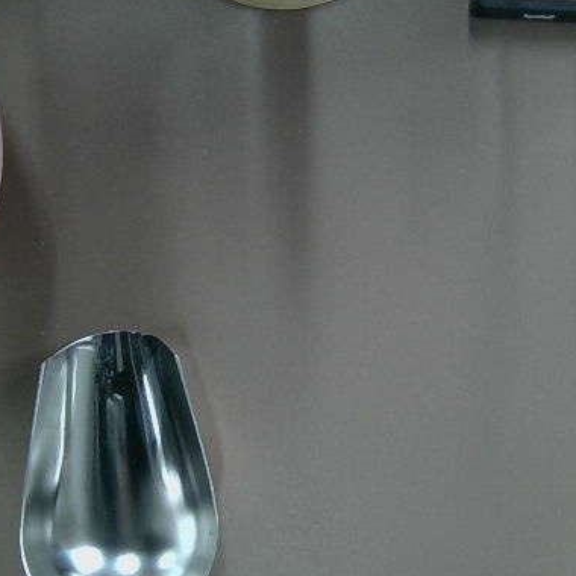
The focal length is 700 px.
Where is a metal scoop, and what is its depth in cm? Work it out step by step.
Pixel: (118, 534)
Opposite edges: (21, 511), (218, 531)
Size in pixels = sqrt((218 - 21)^2 + (531 - 511)^2) = 198 px
Actual size: about 9.7 cm
Distance = focal length * actual size / size in pixels = 700 * 9.7 / 198 = 34.3 cm
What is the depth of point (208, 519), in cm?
35.2
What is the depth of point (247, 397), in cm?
37.7
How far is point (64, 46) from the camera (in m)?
0.355
